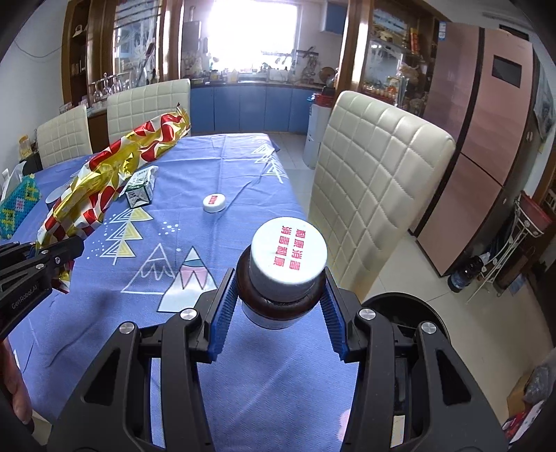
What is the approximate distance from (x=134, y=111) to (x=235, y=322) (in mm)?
904

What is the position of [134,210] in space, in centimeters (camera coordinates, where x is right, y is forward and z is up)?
(-26.9, 34.0, 2.5)

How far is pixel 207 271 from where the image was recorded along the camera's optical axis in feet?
0.857

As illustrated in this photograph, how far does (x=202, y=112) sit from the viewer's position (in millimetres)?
2710

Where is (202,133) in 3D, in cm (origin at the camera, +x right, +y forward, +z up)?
(-114.6, 292.9, 137.1)

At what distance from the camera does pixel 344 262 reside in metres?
0.546

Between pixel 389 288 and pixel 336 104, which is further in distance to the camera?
pixel 389 288

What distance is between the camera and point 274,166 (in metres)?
0.495

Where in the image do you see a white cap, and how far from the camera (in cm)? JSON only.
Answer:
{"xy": [214, 202], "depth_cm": 35.0}

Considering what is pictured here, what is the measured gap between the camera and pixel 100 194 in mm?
132

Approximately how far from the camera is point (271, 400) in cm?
15.3

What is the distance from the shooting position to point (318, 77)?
300.7 cm

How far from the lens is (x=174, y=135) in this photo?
0.142m

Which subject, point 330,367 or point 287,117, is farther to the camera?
point 287,117

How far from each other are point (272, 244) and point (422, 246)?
175.3 centimetres

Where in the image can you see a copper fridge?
(487, 146)

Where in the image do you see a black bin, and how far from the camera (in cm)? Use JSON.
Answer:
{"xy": [403, 313], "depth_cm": 34.1}

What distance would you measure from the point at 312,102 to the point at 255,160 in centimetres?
182.1

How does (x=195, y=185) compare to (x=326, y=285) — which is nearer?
(x=326, y=285)

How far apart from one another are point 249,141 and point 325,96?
5.223ft
